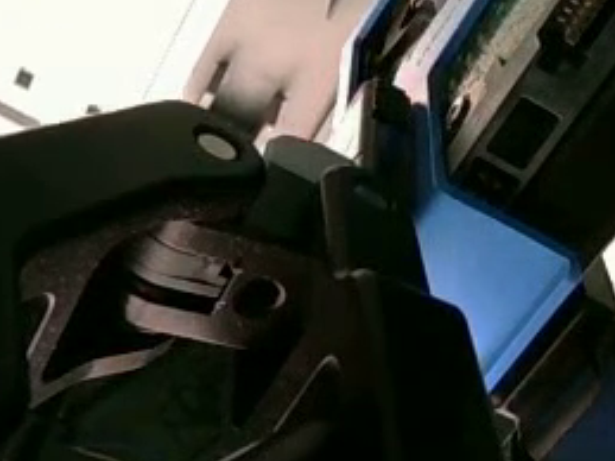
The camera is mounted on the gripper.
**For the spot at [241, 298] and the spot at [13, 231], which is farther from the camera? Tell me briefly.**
The spot at [241, 298].

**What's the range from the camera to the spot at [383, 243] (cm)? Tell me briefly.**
Estimated at 11.1 centimeters.

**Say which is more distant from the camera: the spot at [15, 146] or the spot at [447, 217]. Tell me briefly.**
The spot at [447, 217], it's more distant.

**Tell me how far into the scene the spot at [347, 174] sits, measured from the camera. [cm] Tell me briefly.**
The depth is 12.2 centimeters.

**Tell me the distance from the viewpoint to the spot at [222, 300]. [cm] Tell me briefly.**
The spot at [222, 300] sits about 11.2 centimeters away.

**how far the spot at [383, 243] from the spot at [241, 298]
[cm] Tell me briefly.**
Around 1.8 centimeters, point to point.

